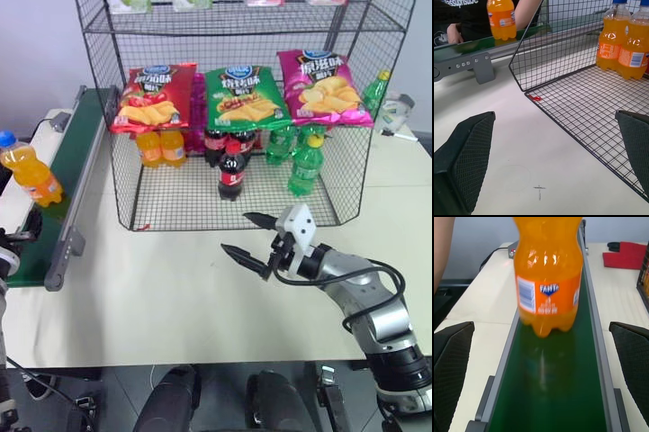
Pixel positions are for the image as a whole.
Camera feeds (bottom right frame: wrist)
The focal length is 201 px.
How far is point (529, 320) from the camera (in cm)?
19.6
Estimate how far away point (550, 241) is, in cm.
15.6
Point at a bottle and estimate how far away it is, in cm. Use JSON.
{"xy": [548, 265], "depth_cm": 16.1}
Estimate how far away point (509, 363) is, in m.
0.172
